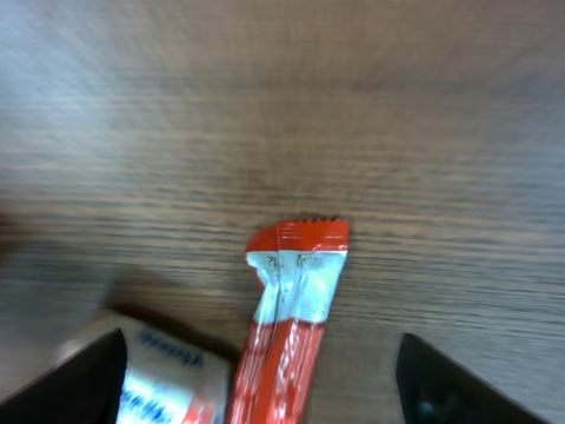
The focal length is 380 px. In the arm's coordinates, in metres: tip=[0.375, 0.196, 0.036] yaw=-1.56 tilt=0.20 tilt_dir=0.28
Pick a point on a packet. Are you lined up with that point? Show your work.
Packet: at (297, 269)
Spot straight below the gripper: (265, 303)
Error right in the picture ≈ 0.009 m
Error up in the picture ≈ 0.012 m
Picture right, in the arm's axes = (cos(yaw), sin(yaw)) = (cos(-1.56), sin(-1.56)) = (0.011, -1.000)
Picture up, in the arm's axes = (-sin(yaw), cos(yaw)) = (1.000, 0.011)
Move = error right × picture right + error up × picture up = 0.009 × (0.011, -1.000) + 0.012 × (1.000, 0.011) = (0.012, -0.009) m
New position = tip + move = (0.375, 0.196) + (0.012, -0.009) = (0.387, 0.187) m
Length of the move = √(0.012² + (-0.009)²) = 0.015 m
Lined up (within 0.02 m)? 0.015 < 0.02, so yes
